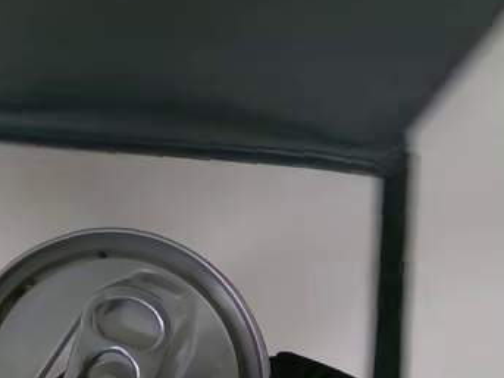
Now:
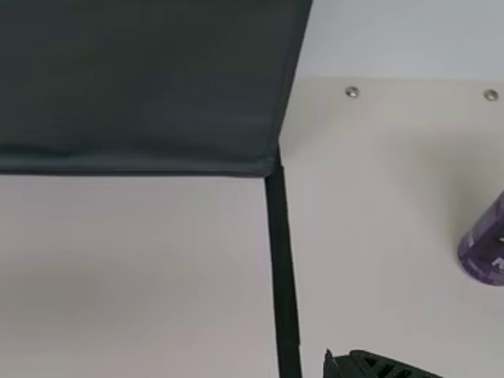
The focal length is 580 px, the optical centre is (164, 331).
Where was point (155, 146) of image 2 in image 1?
[183, 111]
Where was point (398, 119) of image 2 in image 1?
out of view
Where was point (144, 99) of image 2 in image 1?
[164, 37]
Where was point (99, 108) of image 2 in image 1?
[73, 46]
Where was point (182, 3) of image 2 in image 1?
out of view
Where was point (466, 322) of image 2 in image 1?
out of view
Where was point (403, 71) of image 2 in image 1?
out of view
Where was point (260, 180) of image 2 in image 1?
[366, 178]
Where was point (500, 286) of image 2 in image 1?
out of view
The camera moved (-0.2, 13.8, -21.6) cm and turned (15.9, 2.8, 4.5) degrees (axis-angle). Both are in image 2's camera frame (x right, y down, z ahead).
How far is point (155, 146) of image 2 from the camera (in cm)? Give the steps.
Match in image 1: (183, 111)
Lens distortion: small
Corrected for the turn = (183, 111) rotated by (-15.9, -2.8, -4.5) degrees = (144, 282)
Parallax in y = 282 - 146 = 136 px
Pixels from centre = 282 - 331 = -49 px
Depth = (focal length * move down - pixels from centre * move ahead) / parallax = (580 * 13.8 - (-49) * (-21.6)) / 136 = (8004 - 1058.4) / 136 = 6945.6 / 136 = 51.1 cm
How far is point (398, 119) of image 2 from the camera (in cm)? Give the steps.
Match in image 1: out of view, so can't triangulate
Depth by eye ≈ 56.3 cm
